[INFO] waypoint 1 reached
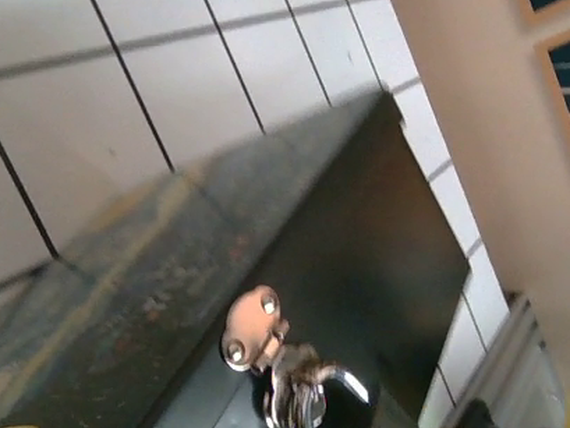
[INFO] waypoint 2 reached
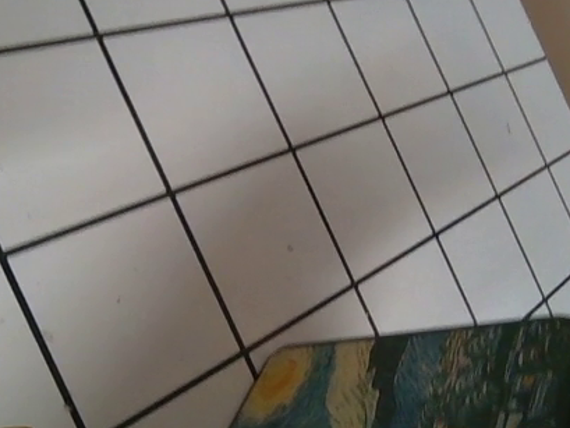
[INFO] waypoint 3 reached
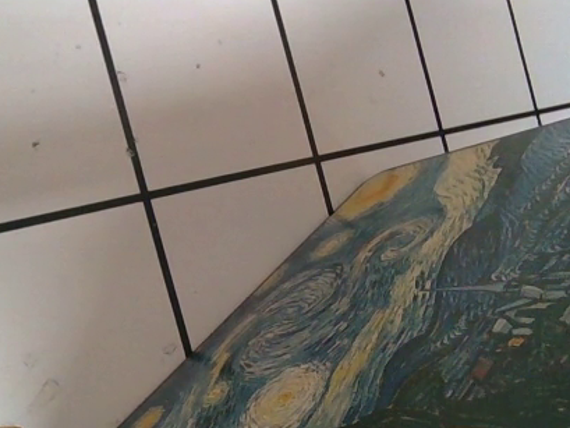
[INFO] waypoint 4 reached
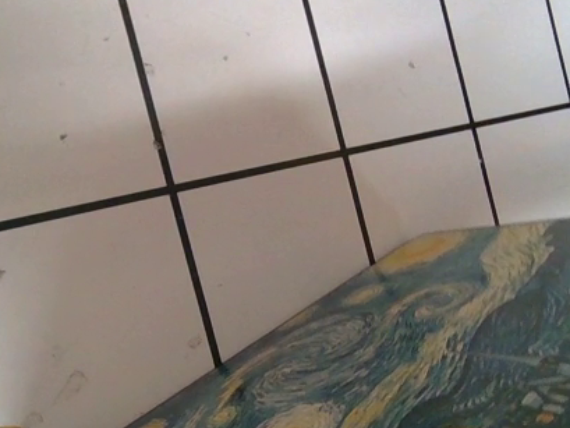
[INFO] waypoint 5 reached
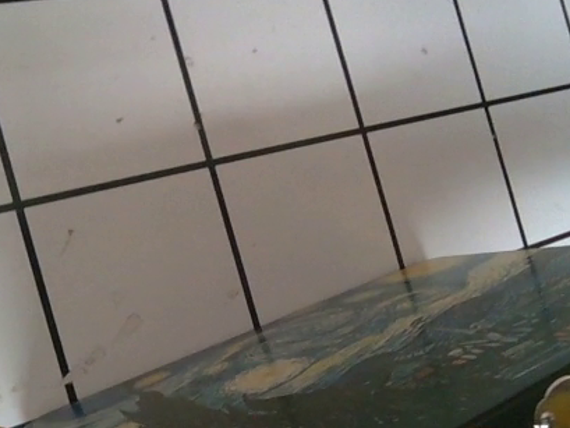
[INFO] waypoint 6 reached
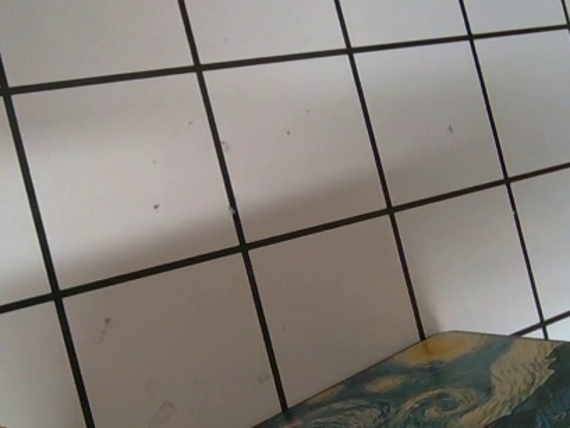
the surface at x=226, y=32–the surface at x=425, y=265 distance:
0.182 m
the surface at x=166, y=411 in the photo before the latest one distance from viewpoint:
0.188 m
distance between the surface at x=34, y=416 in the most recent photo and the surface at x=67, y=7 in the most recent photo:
0.200 m
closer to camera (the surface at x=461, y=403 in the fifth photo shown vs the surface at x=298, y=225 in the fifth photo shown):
The surface at x=461, y=403 in the fifth photo shown
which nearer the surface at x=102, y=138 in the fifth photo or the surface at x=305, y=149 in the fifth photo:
The surface at x=102, y=138 in the fifth photo
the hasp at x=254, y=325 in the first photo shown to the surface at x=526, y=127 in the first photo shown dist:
0.628 m
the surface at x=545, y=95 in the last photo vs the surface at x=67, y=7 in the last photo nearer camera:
The surface at x=67, y=7 in the last photo
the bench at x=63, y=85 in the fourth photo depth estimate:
0.231 m
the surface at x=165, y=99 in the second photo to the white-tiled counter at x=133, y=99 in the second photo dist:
0.021 m
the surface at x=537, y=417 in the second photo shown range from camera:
0.173 m
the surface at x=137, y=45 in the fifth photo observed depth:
0.289 m
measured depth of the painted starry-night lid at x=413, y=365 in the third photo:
0.144 m
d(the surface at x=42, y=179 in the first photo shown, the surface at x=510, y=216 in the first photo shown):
0.595 m
